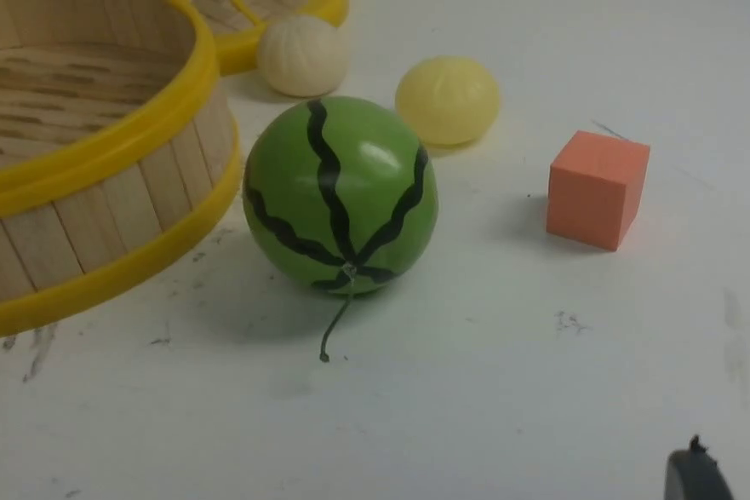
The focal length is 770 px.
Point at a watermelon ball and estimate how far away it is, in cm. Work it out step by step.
Location: (339, 195)
Edges: (291, 107), (389, 282)
Span in the image = √((389 − 291)² + (282 − 107)²) = 201 px
Physical span ≈ 7.5 cm
Depth = focal length × physical span ÷ span in the image = 770 × 7.5 ÷ 201 = 28.7 cm
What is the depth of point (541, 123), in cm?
42.9
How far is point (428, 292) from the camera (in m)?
0.329
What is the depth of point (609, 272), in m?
0.337
